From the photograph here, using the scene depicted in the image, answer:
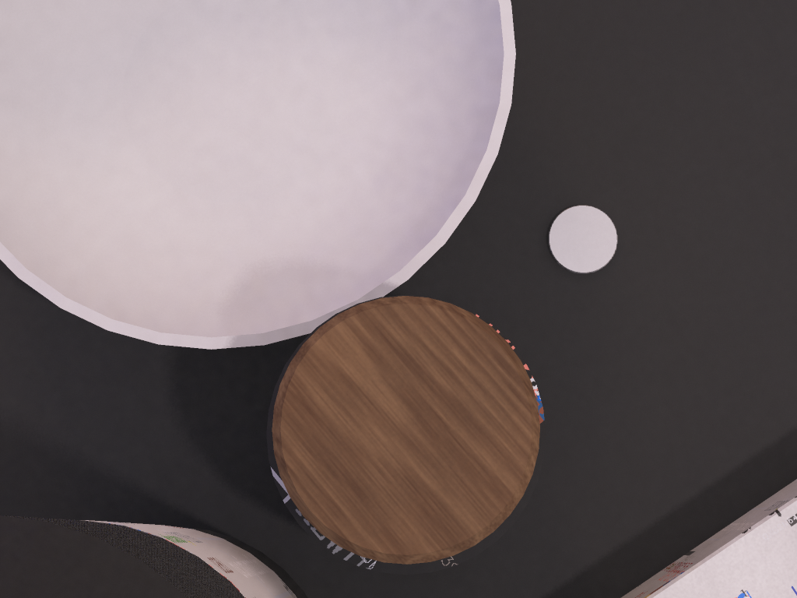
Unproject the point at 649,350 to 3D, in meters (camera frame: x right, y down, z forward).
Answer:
(0.069, 0.014, 0.510)

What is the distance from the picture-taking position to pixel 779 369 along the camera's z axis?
50.9 cm

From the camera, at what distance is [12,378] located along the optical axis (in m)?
0.51

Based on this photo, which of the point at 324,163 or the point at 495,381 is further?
the point at 324,163

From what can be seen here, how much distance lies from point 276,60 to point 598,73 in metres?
0.09

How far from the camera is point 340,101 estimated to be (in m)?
0.52

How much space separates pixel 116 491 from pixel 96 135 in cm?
9.8

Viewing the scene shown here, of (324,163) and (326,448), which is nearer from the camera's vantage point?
(326,448)

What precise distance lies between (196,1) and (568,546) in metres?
0.18

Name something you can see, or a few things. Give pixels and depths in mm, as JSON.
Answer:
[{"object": "coin", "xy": [582, 239], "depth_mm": 512}]

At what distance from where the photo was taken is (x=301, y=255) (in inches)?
19.72

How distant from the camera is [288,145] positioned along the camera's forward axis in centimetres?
51.4

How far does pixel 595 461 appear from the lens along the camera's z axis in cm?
50.6

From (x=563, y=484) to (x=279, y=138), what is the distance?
0.12 m

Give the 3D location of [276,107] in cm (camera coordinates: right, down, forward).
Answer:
(-3.4, -5.3, 51.5)

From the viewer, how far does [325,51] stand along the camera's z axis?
1.697 feet

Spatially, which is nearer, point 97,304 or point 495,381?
point 495,381

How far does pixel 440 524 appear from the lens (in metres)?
0.41
